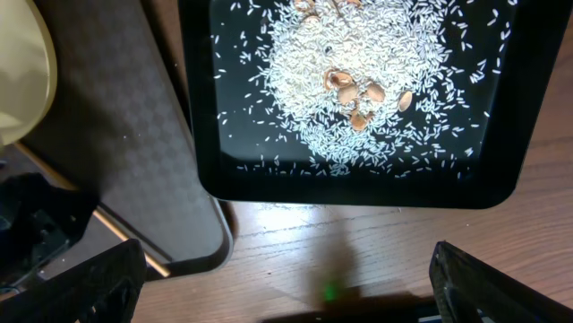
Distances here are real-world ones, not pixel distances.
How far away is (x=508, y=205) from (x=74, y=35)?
17.60 inches

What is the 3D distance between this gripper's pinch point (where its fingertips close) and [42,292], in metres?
0.062

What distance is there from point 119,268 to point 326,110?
0.217 metres

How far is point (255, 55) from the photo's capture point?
255 mm

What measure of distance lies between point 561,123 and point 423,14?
0.161 metres

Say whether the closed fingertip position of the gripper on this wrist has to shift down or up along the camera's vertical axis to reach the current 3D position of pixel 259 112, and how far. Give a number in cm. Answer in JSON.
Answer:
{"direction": "up", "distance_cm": 7.9}

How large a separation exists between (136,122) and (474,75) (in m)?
0.314

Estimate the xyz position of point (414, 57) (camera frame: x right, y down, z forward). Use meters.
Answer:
(0.110, -0.086, 0.243)

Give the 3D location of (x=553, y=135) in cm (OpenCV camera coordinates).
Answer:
(24.4, -2.3, 26.0)

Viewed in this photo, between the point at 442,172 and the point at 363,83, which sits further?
the point at 442,172

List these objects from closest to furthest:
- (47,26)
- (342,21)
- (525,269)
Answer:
(342,21), (47,26), (525,269)

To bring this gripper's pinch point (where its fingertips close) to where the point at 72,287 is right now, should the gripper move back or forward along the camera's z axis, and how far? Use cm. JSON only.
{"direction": "back", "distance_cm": 2.7}

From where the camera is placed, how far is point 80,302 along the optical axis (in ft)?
0.221

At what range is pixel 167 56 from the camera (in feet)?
0.867

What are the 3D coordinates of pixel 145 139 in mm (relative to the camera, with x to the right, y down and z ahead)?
(-140, -21, 294)

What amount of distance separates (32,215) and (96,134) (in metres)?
0.099

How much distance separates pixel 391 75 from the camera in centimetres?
24.9

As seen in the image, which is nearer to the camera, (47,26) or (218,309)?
(47,26)

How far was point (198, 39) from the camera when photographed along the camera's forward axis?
0.242 metres

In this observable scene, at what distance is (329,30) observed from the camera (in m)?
0.240

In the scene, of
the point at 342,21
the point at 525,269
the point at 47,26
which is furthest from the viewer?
the point at 525,269

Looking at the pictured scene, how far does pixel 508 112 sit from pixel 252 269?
30.1 centimetres

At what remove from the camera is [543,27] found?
216 mm

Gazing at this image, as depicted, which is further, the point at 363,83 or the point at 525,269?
the point at 525,269

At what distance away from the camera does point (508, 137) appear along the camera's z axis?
0.813 ft

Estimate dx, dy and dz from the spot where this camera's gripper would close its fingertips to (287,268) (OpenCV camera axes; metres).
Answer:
(0.005, 0.092, 0.244)

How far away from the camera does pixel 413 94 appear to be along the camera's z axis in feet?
0.833
